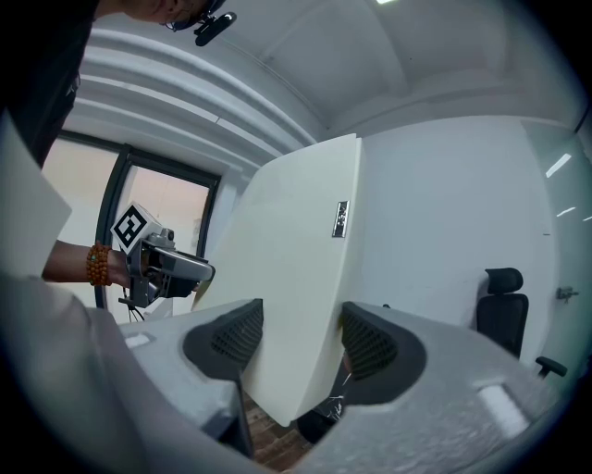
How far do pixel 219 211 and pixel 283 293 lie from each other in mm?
1198

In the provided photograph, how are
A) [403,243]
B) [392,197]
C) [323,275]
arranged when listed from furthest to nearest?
[392,197] → [403,243] → [323,275]

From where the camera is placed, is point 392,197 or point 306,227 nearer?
point 306,227

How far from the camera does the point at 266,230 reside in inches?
5.47

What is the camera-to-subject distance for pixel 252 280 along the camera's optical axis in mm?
121

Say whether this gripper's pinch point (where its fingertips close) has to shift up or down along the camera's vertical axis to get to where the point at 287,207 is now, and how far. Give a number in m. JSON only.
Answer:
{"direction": "up", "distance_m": 0.078}

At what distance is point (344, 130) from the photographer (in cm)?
184.8

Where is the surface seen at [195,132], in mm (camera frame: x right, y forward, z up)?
(-846, 859, 830)

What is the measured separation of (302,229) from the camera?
4.71 inches

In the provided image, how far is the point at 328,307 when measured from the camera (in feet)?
0.279

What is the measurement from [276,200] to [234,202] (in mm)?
1200

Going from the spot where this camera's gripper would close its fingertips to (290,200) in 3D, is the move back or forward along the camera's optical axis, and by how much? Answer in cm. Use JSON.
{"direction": "forward", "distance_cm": 3.4}

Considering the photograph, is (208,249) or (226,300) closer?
(226,300)

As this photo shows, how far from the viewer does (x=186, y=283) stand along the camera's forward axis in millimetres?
202

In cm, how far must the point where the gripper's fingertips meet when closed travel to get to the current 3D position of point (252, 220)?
9.6

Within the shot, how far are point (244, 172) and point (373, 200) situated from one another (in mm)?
1303

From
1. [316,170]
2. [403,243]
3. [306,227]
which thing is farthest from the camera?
[403,243]

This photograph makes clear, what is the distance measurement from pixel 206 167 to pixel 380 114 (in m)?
2.306

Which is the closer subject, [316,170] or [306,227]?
[306,227]

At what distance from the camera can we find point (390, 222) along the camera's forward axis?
112.9cm

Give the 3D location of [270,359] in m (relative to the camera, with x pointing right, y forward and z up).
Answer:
(-0.020, 0.082, -0.095)

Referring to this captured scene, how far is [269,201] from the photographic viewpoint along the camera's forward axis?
157mm

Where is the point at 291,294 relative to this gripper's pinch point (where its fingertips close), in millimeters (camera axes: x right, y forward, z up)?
(3, -6, 6)

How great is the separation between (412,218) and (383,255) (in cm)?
41.1

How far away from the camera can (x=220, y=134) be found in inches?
39.06

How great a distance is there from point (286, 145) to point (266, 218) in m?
1.239

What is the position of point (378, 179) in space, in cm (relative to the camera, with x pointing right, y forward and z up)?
(84.4, 128.2, 55.7)
